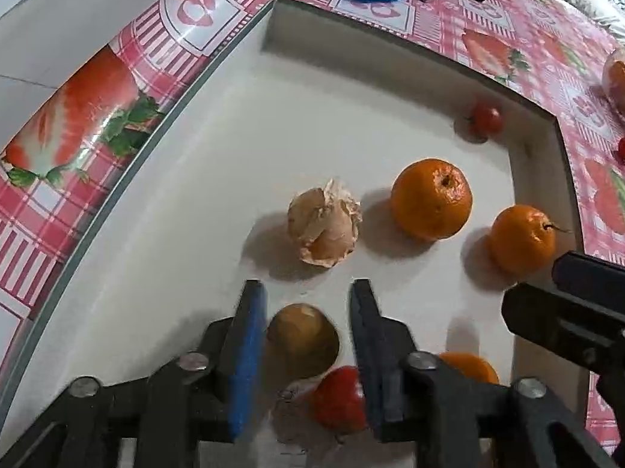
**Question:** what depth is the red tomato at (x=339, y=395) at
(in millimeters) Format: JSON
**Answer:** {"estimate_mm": 108}

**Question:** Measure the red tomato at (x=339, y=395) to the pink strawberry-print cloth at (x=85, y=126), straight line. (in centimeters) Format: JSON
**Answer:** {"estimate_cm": 16.1}

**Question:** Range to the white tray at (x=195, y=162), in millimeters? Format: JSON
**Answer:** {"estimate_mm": 173}

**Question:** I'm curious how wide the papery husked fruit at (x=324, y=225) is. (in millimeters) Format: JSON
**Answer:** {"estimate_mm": 31}

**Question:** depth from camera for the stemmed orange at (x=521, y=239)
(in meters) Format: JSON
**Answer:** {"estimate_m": 0.153}

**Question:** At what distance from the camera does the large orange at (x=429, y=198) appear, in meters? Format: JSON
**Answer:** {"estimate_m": 0.150}

